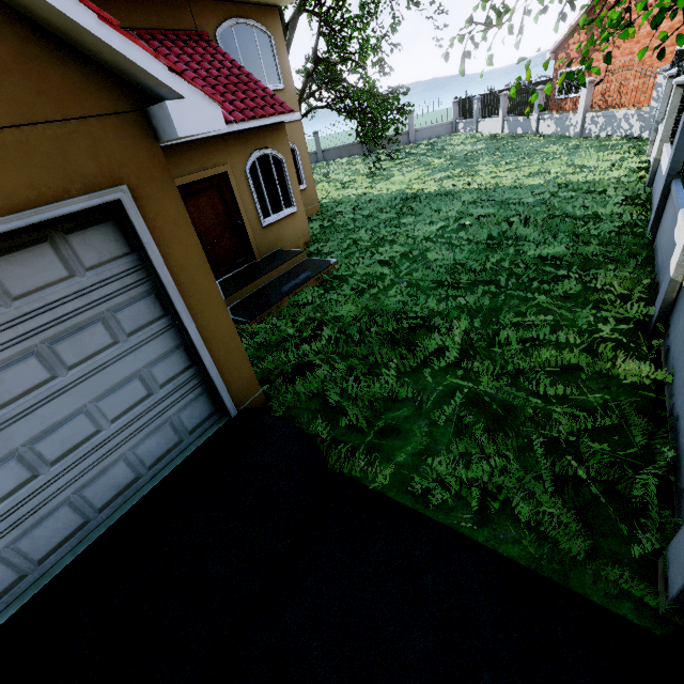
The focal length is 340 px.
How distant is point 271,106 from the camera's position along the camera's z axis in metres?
8.20

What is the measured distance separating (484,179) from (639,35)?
1157cm

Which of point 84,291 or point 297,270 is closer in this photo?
point 84,291

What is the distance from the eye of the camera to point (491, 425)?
3.59m

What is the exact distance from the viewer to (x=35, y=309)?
98.5 inches

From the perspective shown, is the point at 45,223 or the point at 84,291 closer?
the point at 45,223

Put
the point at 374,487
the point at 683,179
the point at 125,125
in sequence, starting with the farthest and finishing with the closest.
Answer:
the point at 683,179 > the point at 374,487 > the point at 125,125

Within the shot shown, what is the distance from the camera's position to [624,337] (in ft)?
15.8

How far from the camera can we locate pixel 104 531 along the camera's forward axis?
309 cm

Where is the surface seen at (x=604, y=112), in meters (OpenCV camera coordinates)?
(11.87, -10.37, 15.48)

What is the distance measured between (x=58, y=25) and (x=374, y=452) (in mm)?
4194

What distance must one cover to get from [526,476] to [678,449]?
141 centimetres

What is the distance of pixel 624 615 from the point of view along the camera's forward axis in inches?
93.9

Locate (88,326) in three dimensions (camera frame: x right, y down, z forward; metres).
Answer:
(-2.07, -0.13, 2.79)

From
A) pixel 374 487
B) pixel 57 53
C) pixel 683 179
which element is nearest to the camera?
pixel 57 53

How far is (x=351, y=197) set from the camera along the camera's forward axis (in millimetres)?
14609

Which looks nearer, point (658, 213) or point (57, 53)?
point (57, 53)

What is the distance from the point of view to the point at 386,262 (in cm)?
822

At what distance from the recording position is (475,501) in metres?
3.02

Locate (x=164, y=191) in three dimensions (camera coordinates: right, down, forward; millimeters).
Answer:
(-1546, -1304, 2971)

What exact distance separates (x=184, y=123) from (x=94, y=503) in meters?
3.37

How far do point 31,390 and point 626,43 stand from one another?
84.6 ft

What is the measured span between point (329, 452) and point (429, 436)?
3.69ft
